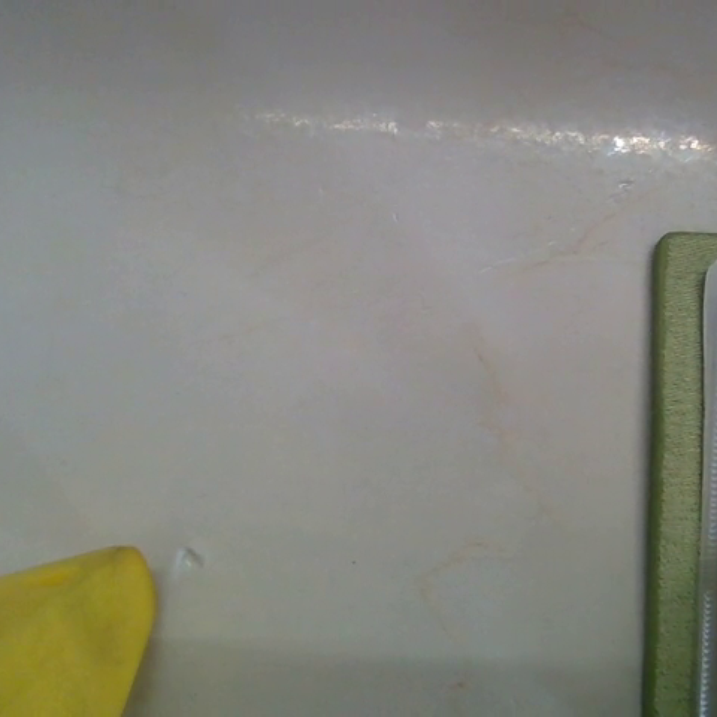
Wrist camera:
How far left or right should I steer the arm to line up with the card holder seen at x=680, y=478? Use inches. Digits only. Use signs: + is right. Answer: +1.6
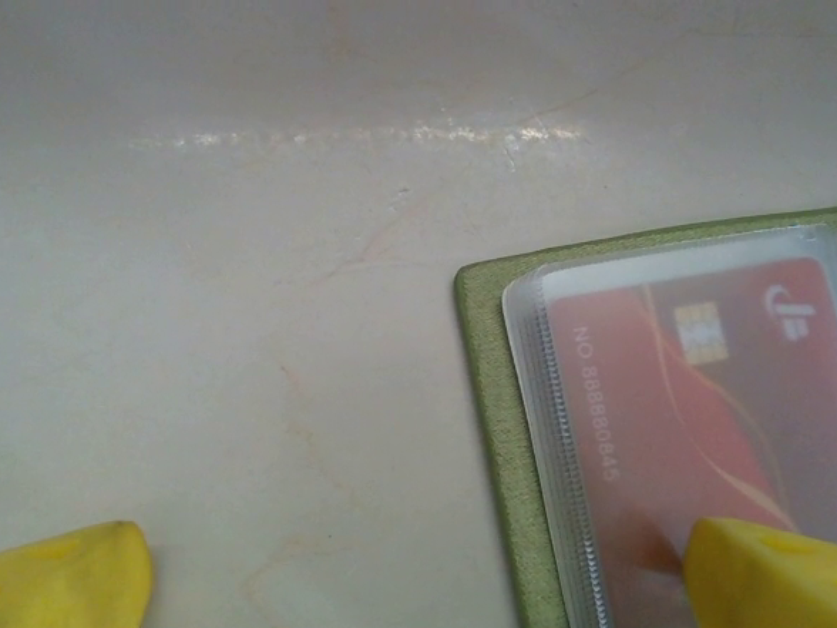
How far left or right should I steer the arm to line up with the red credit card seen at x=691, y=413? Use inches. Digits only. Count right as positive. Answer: +1.9
